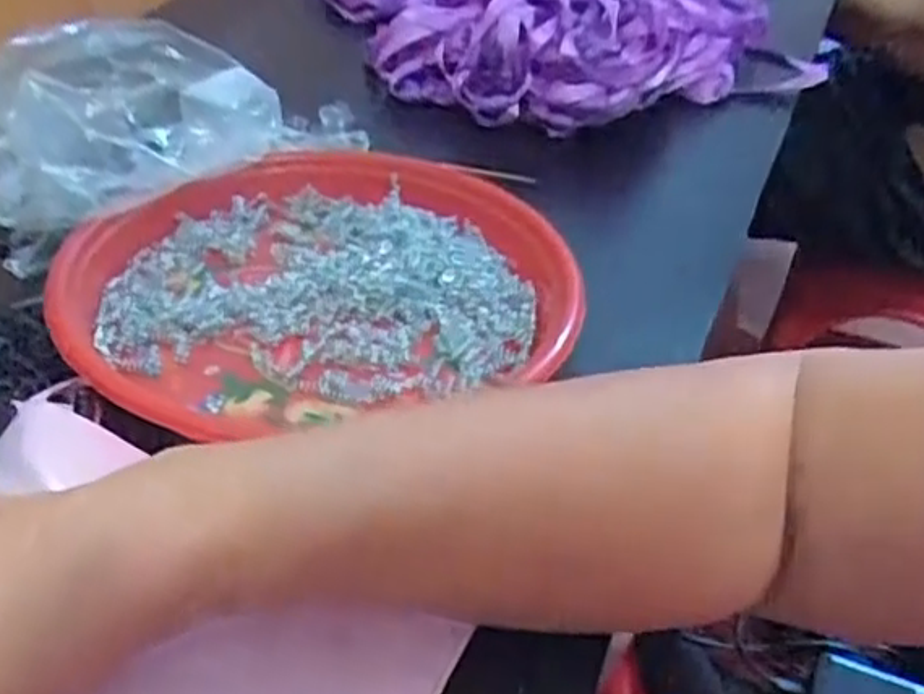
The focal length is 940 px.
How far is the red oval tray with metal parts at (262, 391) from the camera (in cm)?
45.5
